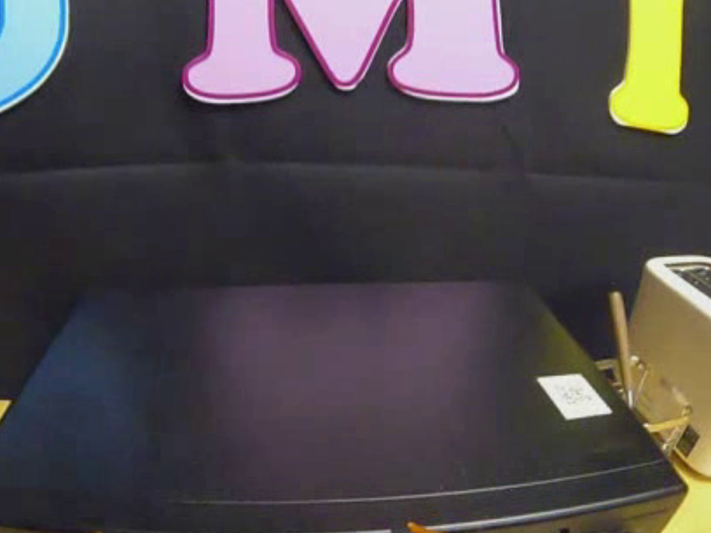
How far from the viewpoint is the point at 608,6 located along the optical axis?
0.557m

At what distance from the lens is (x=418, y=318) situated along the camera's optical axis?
0.324m

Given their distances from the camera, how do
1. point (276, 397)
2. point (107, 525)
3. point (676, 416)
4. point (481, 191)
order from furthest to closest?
point (481, 191), point (676, 416), point (276, 397), point (107, 525)

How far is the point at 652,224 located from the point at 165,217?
0.588m

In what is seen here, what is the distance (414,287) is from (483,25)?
358mm

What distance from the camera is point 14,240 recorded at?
50.1 centimetres

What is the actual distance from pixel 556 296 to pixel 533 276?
49 millimetres

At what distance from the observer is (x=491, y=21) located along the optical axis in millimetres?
533

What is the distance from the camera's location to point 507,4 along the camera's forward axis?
0.531m

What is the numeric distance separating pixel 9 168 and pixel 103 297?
26.4 cm

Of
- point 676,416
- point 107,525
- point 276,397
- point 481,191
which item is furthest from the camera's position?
point 481,191

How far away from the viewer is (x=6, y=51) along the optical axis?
432 mm

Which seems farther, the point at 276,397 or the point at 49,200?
the point at 49,200

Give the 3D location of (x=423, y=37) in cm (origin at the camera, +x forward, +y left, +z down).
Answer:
(52.5, -7.5, -25.9)

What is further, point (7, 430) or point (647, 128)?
point (647, 128)

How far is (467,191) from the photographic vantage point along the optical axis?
0.590 m

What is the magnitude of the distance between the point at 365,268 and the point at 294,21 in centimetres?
29.2

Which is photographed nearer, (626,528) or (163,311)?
(626,528)

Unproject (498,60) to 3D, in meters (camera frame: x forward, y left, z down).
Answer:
(0.550, -0.155, -0.244)

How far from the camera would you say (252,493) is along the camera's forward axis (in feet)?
0.633

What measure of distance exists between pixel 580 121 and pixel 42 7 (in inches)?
22.51

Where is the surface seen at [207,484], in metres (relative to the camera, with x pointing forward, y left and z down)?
(0.195, 0.054, 0.094)

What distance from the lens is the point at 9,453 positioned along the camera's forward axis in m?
0.196
